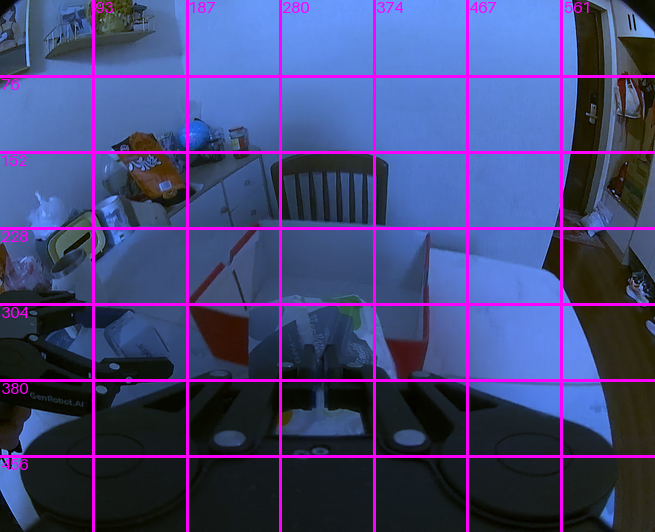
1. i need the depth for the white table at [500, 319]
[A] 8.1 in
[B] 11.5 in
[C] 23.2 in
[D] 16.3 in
D
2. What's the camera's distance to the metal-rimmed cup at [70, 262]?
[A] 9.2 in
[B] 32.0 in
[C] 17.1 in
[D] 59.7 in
C
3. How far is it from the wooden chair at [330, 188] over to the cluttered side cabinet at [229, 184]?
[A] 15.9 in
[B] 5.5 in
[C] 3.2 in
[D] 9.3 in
A
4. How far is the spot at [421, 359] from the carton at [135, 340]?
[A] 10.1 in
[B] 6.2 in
A
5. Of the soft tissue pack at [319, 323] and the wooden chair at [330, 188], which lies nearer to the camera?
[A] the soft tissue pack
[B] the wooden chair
A
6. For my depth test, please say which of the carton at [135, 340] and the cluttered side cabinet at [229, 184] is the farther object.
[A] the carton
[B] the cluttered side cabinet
B
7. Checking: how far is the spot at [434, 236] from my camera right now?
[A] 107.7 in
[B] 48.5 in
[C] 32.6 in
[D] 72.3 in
B
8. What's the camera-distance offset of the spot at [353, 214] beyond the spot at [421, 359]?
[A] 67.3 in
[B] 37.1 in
B
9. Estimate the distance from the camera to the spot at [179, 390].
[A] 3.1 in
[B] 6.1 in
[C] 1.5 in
A
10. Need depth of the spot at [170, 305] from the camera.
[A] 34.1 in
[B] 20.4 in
B
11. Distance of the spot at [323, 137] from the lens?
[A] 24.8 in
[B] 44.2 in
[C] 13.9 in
B
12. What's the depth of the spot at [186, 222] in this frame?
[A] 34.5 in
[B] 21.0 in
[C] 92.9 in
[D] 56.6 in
A
